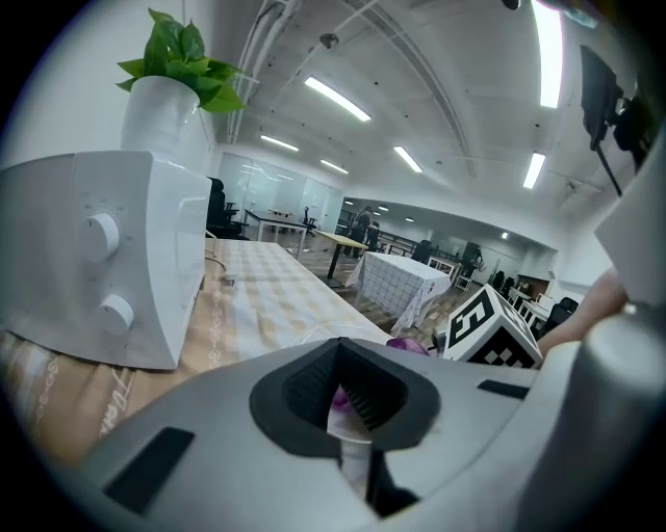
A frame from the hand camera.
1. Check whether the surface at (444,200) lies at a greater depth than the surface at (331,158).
No
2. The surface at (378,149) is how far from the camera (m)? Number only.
4.08
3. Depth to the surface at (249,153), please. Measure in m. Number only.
3.98
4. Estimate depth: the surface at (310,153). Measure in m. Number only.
4.96
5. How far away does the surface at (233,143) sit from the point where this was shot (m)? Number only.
3.61
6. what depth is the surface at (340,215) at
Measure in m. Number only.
5.69
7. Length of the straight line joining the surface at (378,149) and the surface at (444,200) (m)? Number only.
2.49
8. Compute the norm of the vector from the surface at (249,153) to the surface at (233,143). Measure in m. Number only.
0.58
